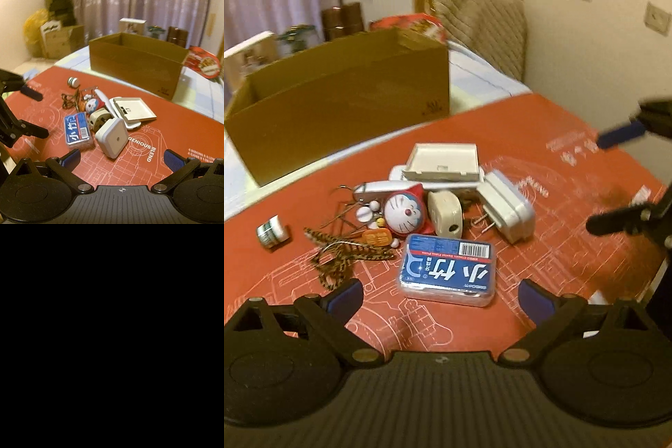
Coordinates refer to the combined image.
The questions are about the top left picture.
Quick check: the white square plug adapter seen at x=113, y=138 wider than 4cm? yes
The white square plug adapter seen at x=113, y=138 — depth in cm? A rough figure will do. Number only. 23
